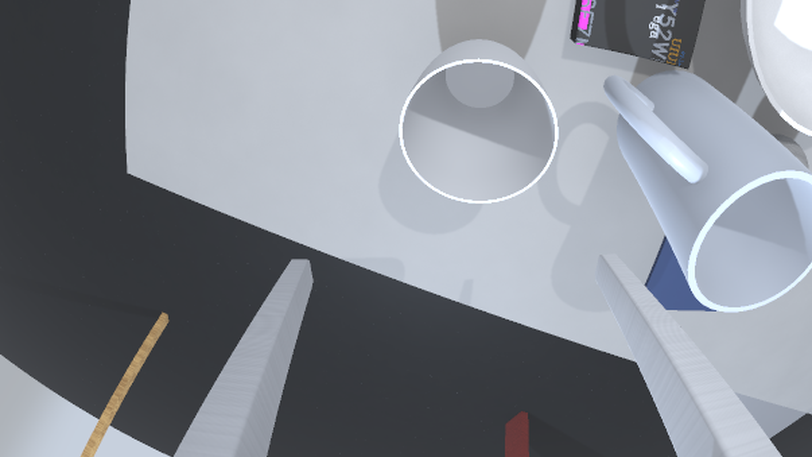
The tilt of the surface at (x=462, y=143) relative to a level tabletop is 82 deg.
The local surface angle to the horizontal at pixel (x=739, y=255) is 90 deg.
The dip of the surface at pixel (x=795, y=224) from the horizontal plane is 90 deg.
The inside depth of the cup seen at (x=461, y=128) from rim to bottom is 7.8 cm.
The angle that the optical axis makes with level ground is 52 deg.
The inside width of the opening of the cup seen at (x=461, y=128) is 5.6 cm.
